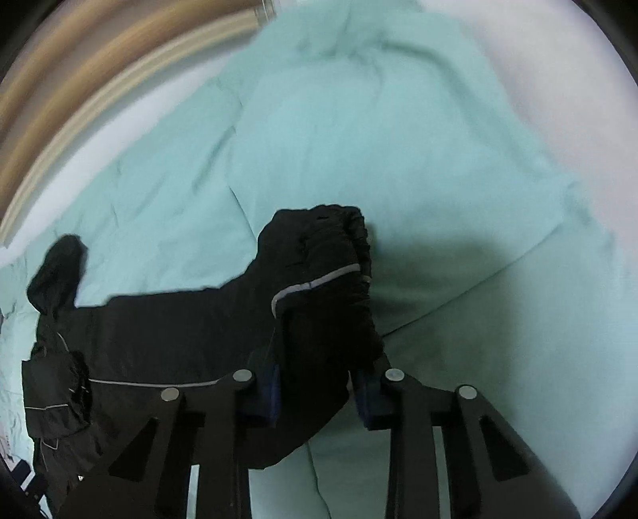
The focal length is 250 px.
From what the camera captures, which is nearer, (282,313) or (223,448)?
(223,448)

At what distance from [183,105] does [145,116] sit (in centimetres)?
12.7

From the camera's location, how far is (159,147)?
0.478m

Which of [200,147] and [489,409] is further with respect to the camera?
[200,147]

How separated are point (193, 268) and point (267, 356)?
0.272 meters

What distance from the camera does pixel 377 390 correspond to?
77 millimetres

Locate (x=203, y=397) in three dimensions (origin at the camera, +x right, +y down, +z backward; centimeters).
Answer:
(-3.9, 4.4, -6.6)

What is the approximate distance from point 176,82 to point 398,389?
797 millimetres

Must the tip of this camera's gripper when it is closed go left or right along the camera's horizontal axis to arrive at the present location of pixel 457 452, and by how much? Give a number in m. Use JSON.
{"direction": "right", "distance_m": 0.041}

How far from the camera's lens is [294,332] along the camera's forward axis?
0.319 feet

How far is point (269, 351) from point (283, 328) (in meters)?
0.013

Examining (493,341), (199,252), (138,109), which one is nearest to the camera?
(493,341)

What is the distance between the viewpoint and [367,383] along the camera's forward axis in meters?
0.081

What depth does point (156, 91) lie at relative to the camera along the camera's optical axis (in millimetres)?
432

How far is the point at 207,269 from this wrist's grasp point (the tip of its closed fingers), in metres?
0.236

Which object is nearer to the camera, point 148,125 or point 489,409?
point 489,409

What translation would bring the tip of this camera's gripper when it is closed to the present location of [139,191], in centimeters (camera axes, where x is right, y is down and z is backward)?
(-44.4, -21.7, -32.4)

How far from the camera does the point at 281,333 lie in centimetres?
9.8

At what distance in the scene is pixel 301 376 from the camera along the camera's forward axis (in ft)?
0.317

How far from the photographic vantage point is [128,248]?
0.410 m

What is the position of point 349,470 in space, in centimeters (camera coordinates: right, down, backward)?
(2.3, 16.6, -14.5)

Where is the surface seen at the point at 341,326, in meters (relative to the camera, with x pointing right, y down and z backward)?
(0.009, 0.025, -0.096)

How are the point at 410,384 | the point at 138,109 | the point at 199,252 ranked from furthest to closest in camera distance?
the point at 138,109 → the point at 199,252 → the point at 410,384

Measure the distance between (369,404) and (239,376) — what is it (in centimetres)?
4.7

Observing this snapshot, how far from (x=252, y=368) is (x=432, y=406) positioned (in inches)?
2.72

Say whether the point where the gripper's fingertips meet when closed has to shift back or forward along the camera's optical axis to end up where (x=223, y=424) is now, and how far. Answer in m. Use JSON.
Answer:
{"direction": "back", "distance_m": 0.074}

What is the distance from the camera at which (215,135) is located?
41.8cm
